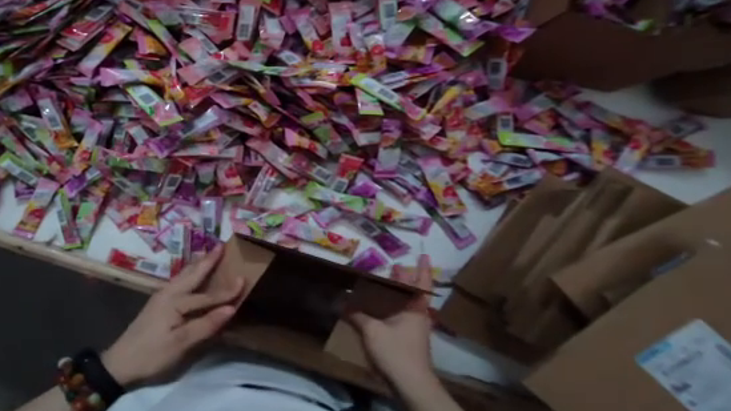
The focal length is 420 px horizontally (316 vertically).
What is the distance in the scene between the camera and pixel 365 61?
572mm

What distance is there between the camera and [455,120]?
2.192 ft

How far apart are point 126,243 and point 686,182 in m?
0.855

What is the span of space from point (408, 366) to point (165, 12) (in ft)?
1.839

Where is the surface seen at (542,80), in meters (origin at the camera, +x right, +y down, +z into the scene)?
(0.262, -0.264, 0.738)

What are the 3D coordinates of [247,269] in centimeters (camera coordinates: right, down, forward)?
(-11.4, 8.2, 41.2)

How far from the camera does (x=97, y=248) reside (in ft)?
1.842

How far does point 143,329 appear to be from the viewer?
0.341m

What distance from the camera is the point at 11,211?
0.522 meters

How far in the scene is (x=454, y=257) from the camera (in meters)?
0.706

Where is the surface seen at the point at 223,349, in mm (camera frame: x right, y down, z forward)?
(-136, 178, 414)

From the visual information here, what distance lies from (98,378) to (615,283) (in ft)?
1.555

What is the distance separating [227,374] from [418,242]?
382 millimetres

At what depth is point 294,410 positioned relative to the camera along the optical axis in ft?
1.076

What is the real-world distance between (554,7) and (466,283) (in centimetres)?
46.7

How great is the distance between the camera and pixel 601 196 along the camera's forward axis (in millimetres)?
587

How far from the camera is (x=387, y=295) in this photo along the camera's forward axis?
0.490 m

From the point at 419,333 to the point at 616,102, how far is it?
0.598 meters
